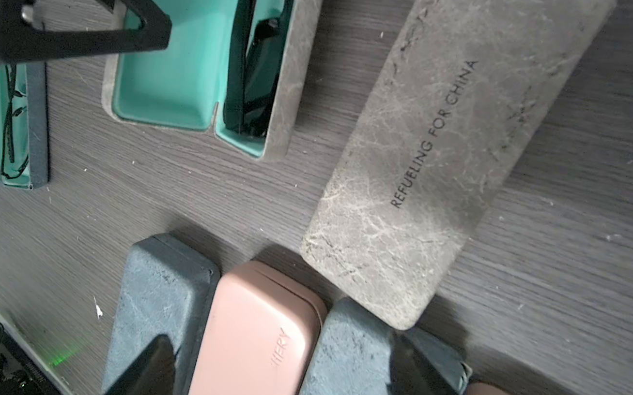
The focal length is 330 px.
The distance between the lens and the surface at (199, 140) is 24.3 cm.
The distance between the lens and the surface at (302, 267) is 21.7 cm.
The distance between the lens and the surface at (532, 285) is 16.9 cm.
The distance between the lens and the surface at (352, 138) is 16.0 cm.
The distance between the lens and the surface at (178, 35) is 17.5 cm.
The distance between the lens and the surface at (454, 320) is 18.7 cm.
The surface at (275, 131) lies at roughly 16.5 cm from the camera.
The segment joining the surface at (275, 131) and the surface at (454, 320) has a length of 13.3 cm.
